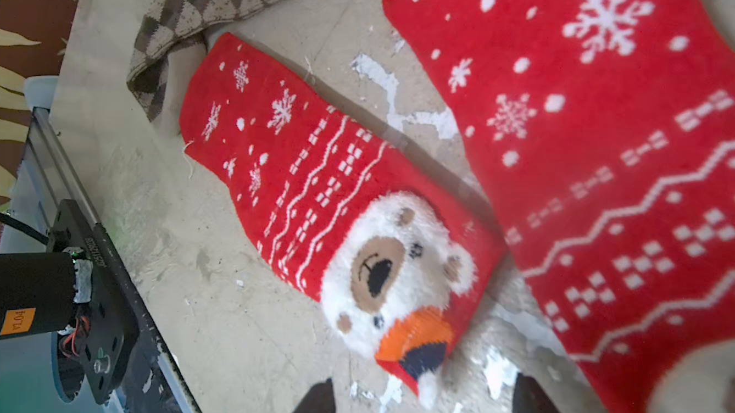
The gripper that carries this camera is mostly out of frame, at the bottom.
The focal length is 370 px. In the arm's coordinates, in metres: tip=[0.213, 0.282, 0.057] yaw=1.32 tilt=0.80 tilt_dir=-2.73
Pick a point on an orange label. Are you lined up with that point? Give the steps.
Orange label: pixel (18, 318)
Spot straight below the gripper: (493, 357)
Error right in the picture: about -0.357 m
Error up in the picture: about -0.016 m, after correcting for the viewing angle (in raw pixels, the point is above the landing spot)
Picture right, in the arm's axes = (cos(yaw), sin(yaw)) = (cos(1.32), sin(1.32)) = (0.248, 0.969)
Picture up, in the arm's axes = (-sin(yaw), cos(yaw)) = (-0.969, 0.248)
Move = error right * picture right + error up * picture up = -0.357 * (0.248, 0.969) + (-0.016) * (-0.969, 0.248) = (-0.073, -0.350) m
New position = tip + move = (0.213, 0.282) + (-0.073, -0.350) = (0.140, -0.068) m
Length of the move = sqrt((-0.073)^2 + (-0.350)^2) = 0.358 m
Lined up (within 0.02 m)? 0.358 >= 0.02, so no
